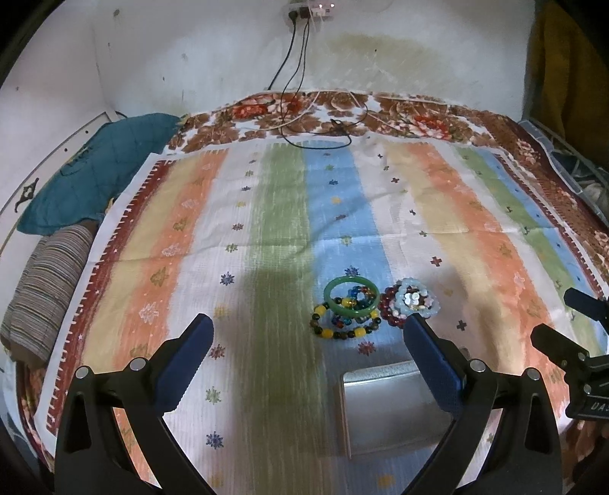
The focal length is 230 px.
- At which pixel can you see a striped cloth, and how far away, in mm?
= (274, 213), 431 mm
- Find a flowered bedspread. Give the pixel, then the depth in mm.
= (419, 117), 705 mm
